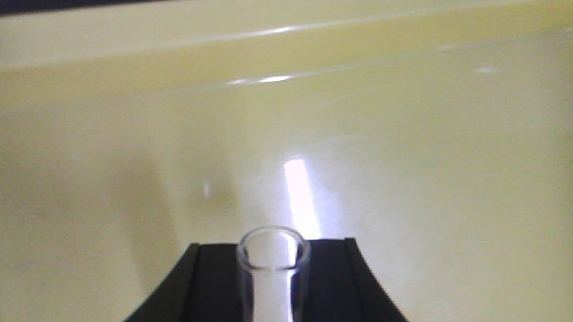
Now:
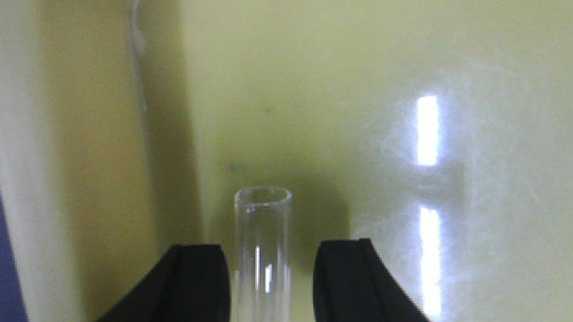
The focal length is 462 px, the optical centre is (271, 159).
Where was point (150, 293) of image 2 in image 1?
on the gripper
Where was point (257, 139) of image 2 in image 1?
[36, 240]
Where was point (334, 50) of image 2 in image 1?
[90, 162]
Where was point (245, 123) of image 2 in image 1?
[22, 228]
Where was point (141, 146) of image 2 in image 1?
out of view
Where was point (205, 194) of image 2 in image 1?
out of view
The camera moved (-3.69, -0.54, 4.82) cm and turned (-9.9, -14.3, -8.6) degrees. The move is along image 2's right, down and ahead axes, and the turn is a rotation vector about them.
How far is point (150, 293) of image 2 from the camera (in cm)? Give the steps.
In image 1: it moves with the camera, so can't triangulate
Depth ≈ 8.5 cm
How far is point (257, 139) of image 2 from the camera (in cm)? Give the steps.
In image 1: (36, 240)
Lens distortion: small
Without the rotation = (36, 240) rotated by (9.9, 14.3, 8.6) degrees = (166, 131)
Disparity in x = 166 − 257 = -91 px
Pixels from centre = 166 − 271 = -105 px
Depth = (focal length × move right − pixels from centre × move ahead) ÷ disparity = (462 × (-3.69) − (-105) × 4.82) ÷ (-91) = (-1704.78 − (-506.1)) ÷ (-91) = -1198.68 ÷ (-91) = 13.2 cm
